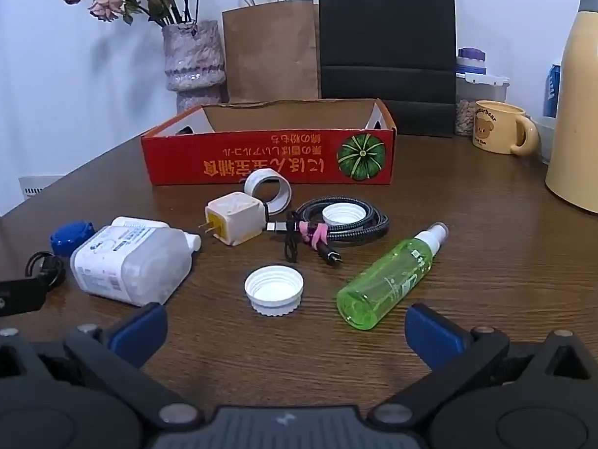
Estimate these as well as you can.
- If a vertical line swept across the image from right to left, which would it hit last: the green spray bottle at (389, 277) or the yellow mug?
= the green spray bottle
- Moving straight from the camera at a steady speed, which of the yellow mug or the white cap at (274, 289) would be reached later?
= the yellow mug
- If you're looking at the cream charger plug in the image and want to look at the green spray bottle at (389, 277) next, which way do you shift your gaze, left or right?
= right
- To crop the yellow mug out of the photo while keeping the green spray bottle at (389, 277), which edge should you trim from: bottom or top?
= top
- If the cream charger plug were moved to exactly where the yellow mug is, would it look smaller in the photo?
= yes
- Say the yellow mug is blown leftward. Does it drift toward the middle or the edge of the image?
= the middle
